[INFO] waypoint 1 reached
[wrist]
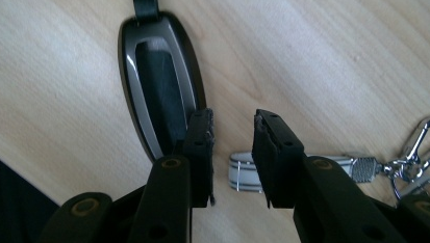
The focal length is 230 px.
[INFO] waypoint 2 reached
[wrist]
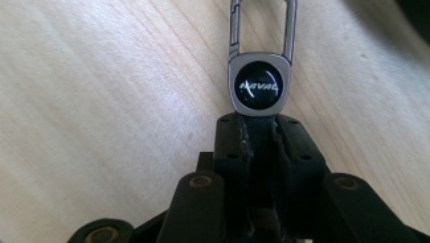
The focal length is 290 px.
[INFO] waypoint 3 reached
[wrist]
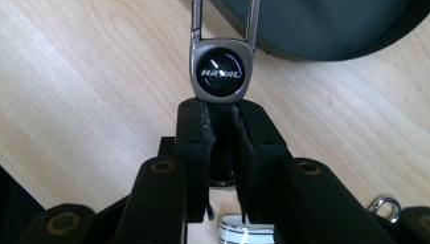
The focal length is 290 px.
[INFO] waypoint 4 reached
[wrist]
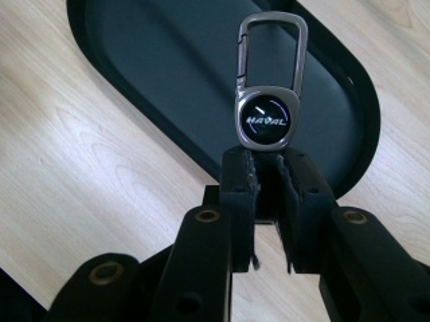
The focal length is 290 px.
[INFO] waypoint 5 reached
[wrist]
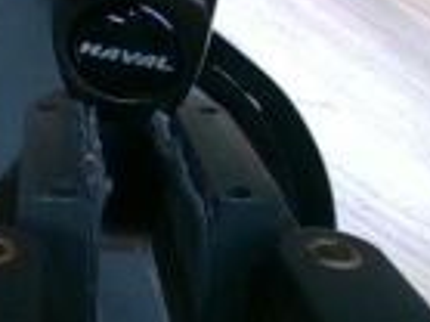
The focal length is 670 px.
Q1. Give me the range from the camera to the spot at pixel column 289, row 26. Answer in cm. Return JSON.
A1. {"estimate_cm": 27.9}

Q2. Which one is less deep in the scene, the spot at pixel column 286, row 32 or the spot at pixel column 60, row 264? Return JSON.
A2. {"estimate": "spot at pixel column 60, row 264"}

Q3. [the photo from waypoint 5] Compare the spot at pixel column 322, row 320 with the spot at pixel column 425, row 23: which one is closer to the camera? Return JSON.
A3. {"estimate": "spot at pixel column 322, row 320"}

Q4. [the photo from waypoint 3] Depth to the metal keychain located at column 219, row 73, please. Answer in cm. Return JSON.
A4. {"estimate_cm": 7.8}

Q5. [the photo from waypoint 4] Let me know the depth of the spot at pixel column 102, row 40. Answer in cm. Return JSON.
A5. {"estimate_cm": 27.4}

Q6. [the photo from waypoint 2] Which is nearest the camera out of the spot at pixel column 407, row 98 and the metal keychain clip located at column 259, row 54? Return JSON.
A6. {"estimate": "metal keychain clip located at column 259, row 54"}

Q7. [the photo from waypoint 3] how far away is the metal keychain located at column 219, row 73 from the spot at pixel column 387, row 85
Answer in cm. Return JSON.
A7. {"estimate_cm": 18.9}

